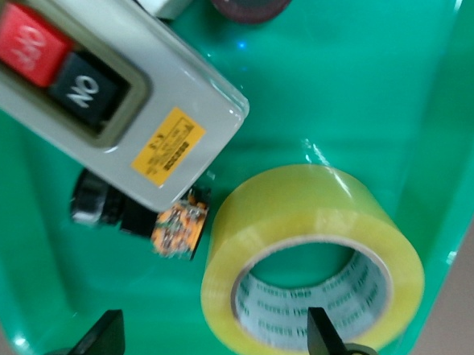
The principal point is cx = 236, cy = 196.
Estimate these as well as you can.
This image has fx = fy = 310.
### If the gripper had to move its fingertip point to the tape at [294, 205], what x, y, z displacement in centimetres along the camera axes (x right, y down, z forward) would that be?
(3.5, -5.8, -2.8)

